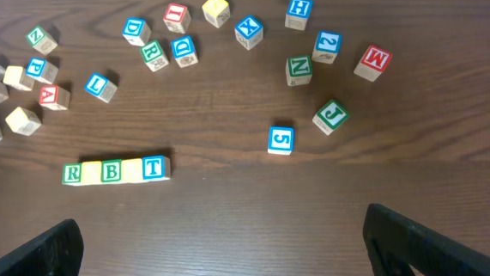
the green-lettered cube at (x=331, y=116) grip opening (inches) = 1.5
width of the yellow-topped cube at (x=214, y=6) (inches) = 1.5
more remote of the green-lettered cube at (x=331, y=116) and the yellow-topped cube at (x=214, y=6) = yellow-topped cube
the yellow-faced block at (x=91, y=168) camera range (inches) = 15.4
